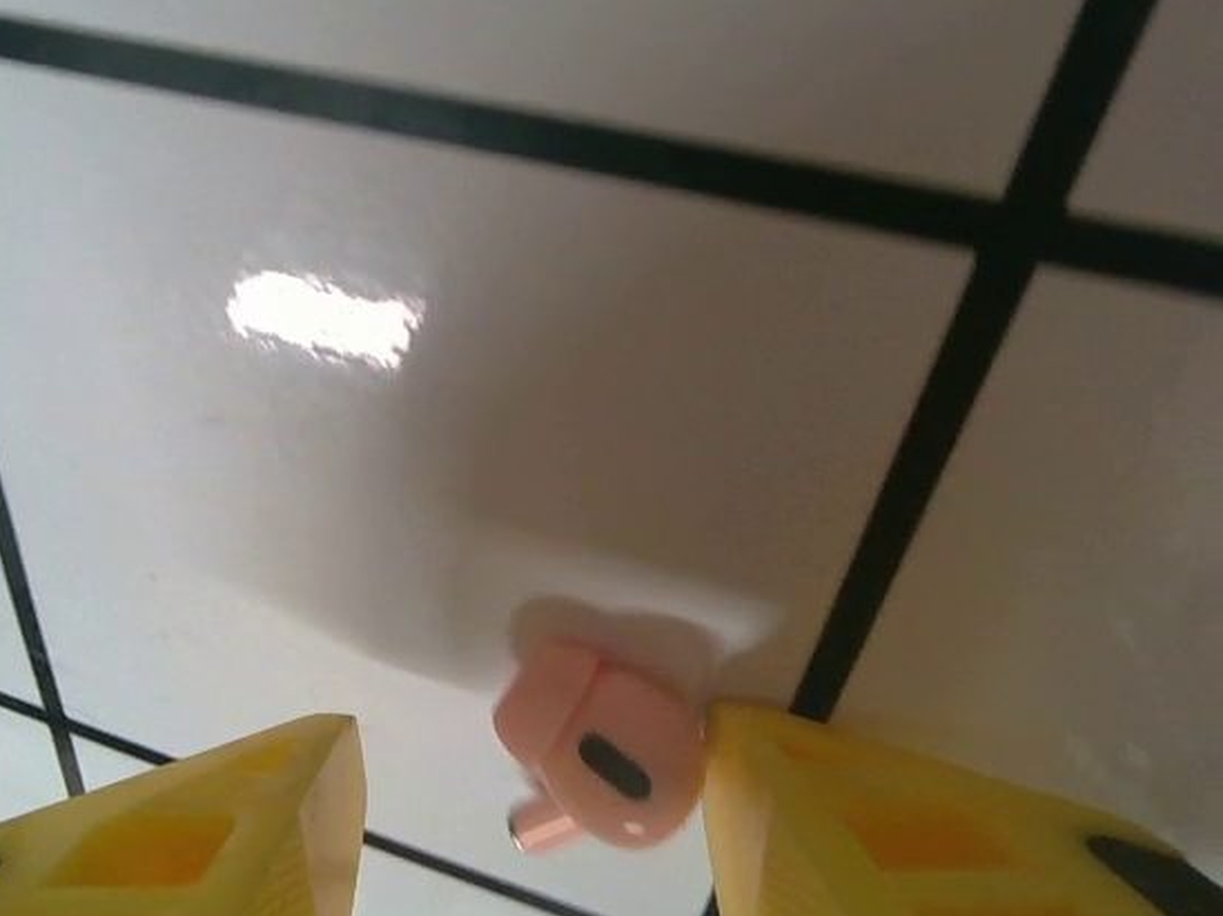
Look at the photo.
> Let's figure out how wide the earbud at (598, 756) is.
2.1 cm
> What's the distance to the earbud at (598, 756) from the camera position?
8.9 cm
